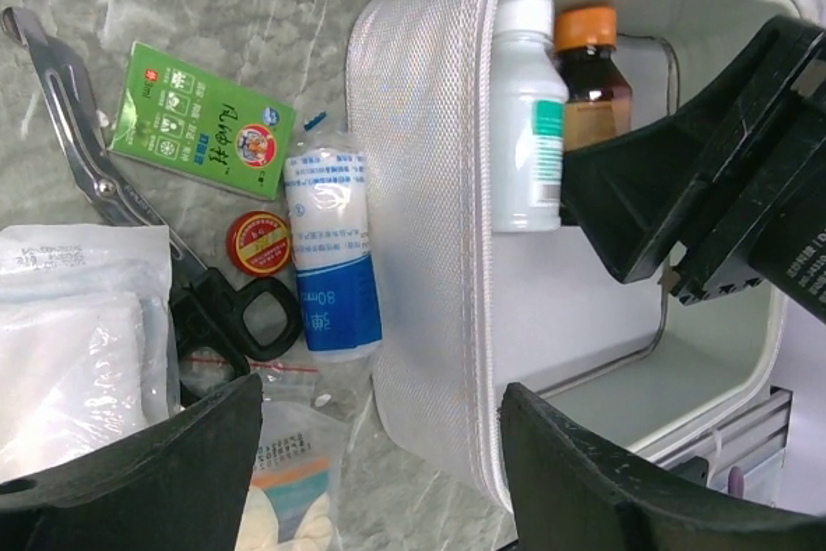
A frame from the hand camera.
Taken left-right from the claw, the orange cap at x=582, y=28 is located 3.4 inches to the right.
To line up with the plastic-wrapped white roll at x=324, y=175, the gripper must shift left.
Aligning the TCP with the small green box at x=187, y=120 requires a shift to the left.
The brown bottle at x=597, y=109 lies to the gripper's right.
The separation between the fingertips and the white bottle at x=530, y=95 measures 6.1 inches.
